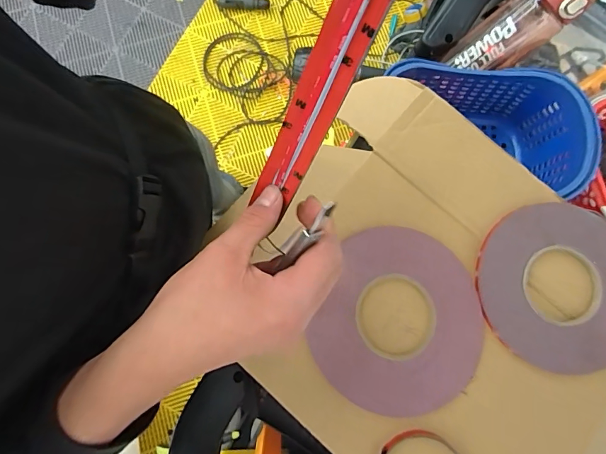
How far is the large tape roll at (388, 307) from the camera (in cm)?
41.0
